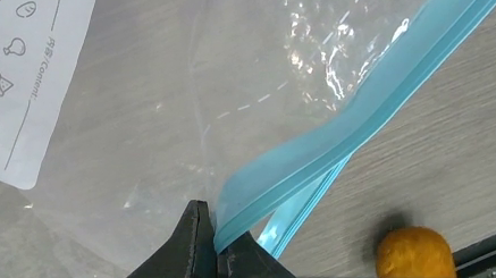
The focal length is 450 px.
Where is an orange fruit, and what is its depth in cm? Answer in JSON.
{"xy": [412, 252], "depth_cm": 33.4}
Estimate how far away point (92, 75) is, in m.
0.24
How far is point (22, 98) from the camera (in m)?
0.24
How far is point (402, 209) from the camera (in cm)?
34.9
